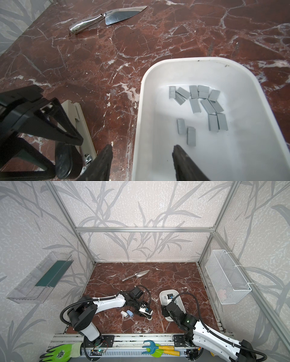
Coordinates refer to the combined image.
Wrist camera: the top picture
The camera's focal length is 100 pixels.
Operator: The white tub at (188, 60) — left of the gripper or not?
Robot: no
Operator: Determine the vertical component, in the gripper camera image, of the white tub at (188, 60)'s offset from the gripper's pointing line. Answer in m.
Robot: up by 0.053 meters
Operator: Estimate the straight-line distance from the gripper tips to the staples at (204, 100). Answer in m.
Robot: roughly 0.163 meters
